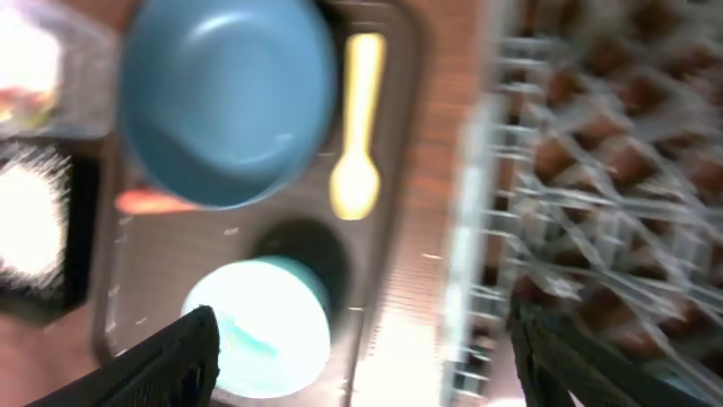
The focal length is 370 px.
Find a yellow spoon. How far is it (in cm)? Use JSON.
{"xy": [355, 175], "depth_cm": 32.1}
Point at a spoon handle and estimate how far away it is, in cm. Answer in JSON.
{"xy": [365, 45], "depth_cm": 31.5}
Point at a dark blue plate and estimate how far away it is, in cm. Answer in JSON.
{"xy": [229, 63], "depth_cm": 34.7}
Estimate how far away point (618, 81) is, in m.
0.271
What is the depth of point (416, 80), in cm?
31.1
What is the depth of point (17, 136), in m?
0.398
